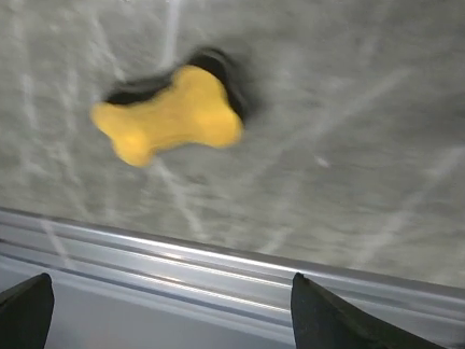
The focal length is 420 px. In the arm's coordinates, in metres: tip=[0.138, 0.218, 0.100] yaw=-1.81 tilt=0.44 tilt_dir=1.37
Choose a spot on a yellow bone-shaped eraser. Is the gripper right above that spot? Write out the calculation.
Yellow bone-shaped eraser: pixel (192, 111)
Spot straight below the gripper: (255, 138)
Error right in the image: about -0.024 m
Error up in the image: about 0.021 m
Image right, in the arm's axes = (cos(yaw), sin(yaw)) = (cos(-1.81), sin(-1.81)) = (-0.237, -0.972)
Image up, in the arm's axes = (-sin(yaw), cos(yaw)) = (0.972, -0.237)
Move = error right * image right + error up * image up = -0.024 * (-0.237, -0.972) + 0.021 * (0.972, -0.237) = (0.026, 0.018) m
New position = tip + move = (0.138, 0.218) + (0.026, 0.018) = (0.164, 0.236) m
Distance to move = sqrt(0.026^2 + 0.018^2) = 0.032 m
Lined up (within 0.02 m)? 0.032 >= 0.02, so no
